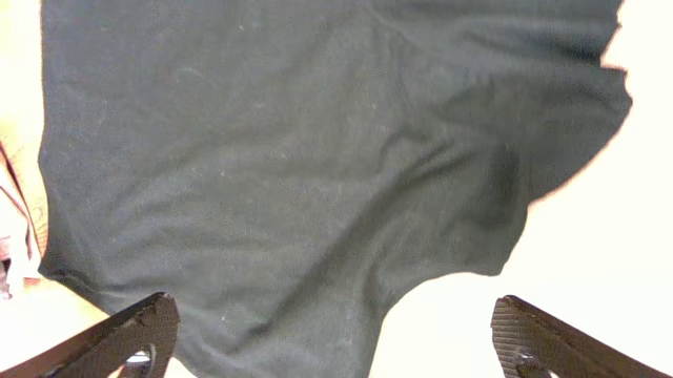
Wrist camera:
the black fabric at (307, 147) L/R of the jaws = left
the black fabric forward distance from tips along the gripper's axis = 215 mm
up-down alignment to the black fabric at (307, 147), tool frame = 21 mm down
